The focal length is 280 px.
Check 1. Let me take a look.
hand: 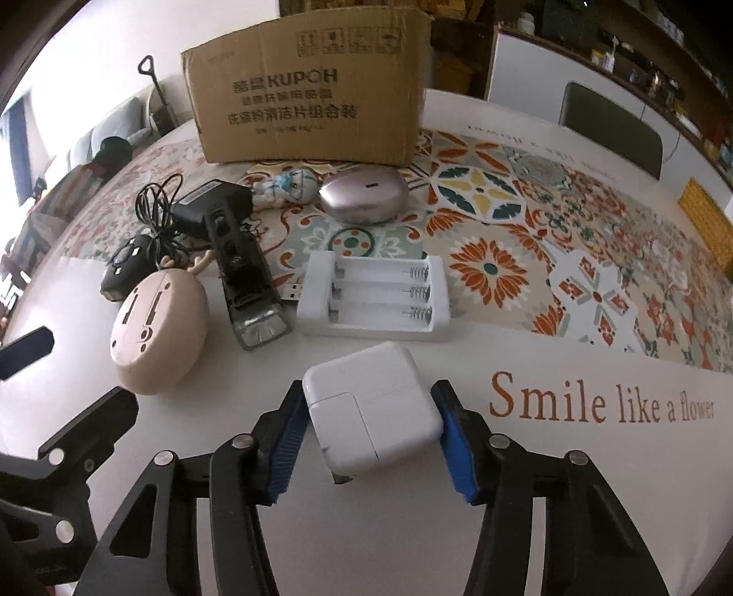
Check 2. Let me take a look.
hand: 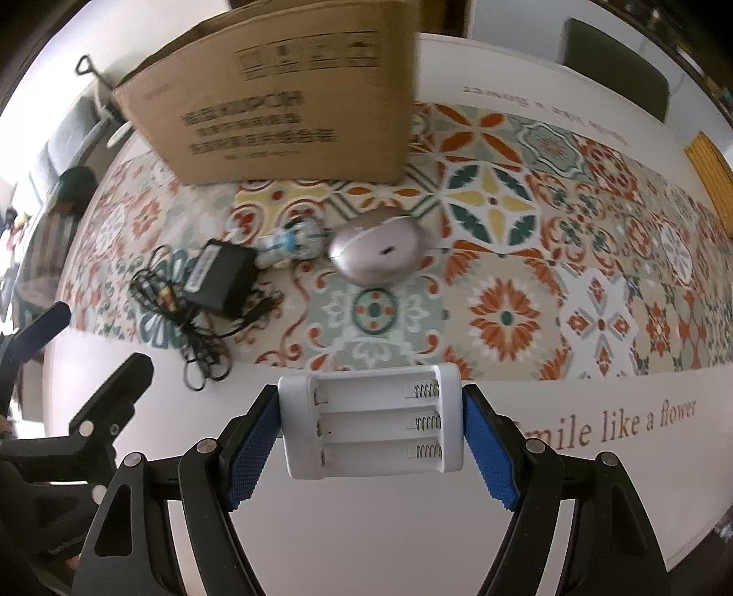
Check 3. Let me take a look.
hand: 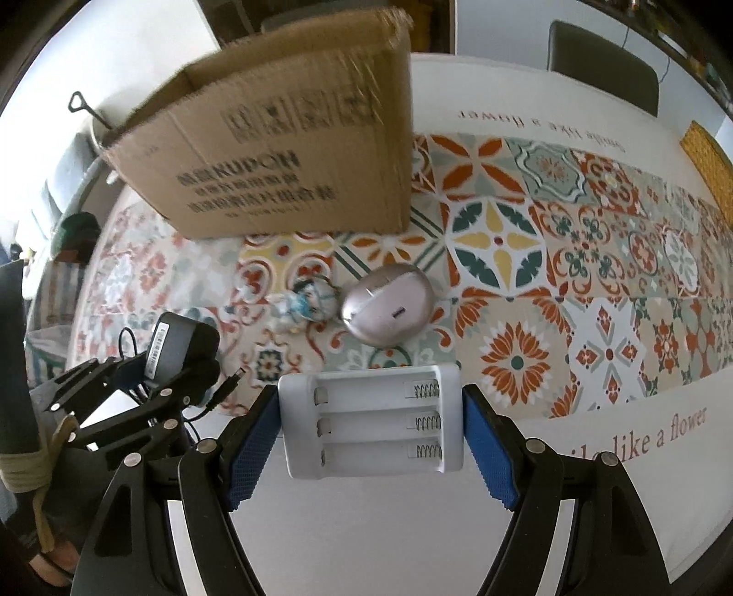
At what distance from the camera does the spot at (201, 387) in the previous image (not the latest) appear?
17.9 cm.
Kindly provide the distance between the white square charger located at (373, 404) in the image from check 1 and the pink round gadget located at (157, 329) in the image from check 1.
10.0 cm.
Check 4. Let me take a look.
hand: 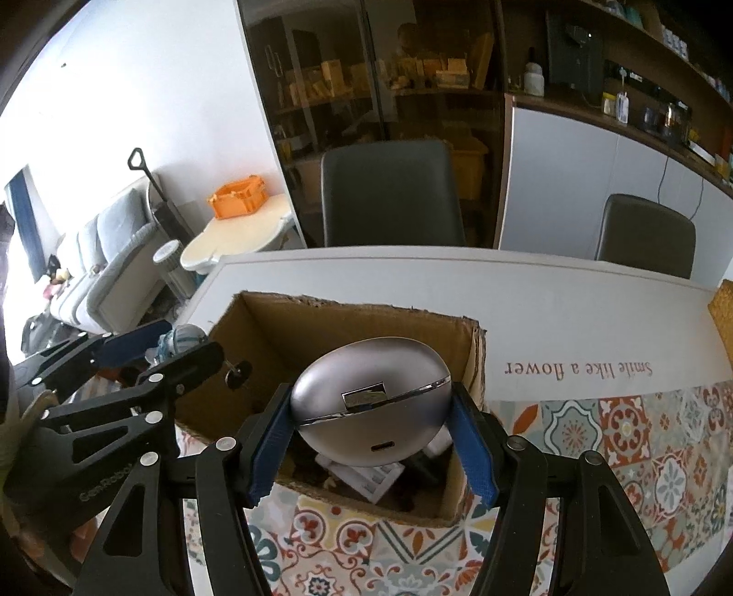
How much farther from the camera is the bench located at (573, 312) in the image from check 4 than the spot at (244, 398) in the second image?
19.3 cm.
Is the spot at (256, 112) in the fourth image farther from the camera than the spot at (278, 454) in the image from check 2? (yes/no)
Yes.
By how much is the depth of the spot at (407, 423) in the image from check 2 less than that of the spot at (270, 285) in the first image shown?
2.8 cm.
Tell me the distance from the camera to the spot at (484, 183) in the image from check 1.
22.9 cm.
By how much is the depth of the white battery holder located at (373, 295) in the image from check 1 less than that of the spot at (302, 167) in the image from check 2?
5.3 cm.
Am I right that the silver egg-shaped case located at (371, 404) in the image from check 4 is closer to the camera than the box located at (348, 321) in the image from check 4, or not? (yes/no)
Yes.
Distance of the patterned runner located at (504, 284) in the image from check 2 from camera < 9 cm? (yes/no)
No.
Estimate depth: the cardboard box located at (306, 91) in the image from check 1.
18.0 cm.
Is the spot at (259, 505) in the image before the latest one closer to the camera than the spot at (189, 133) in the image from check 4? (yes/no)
Yes.
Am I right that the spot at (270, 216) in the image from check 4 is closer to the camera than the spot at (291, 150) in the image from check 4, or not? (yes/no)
No.
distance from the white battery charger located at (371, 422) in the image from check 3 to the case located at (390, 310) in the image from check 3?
8.0 cm.
